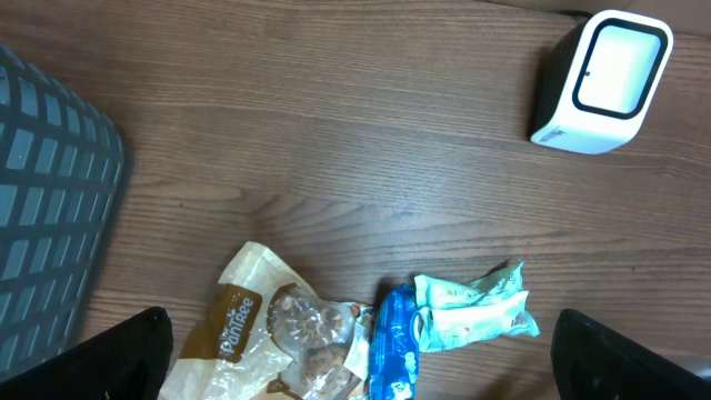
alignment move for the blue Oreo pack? right 3.5 cm / down 21.1 cm
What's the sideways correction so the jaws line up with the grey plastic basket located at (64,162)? left 22.4 cm
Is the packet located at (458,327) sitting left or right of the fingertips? right
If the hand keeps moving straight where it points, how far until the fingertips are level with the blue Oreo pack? 18.1 cm
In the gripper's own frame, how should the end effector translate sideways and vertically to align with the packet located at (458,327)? right 10.1 cm / down 20.1 cm
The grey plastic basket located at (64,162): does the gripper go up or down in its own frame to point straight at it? down
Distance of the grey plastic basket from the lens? 27.3 cm
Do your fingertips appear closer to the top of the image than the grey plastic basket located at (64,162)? no
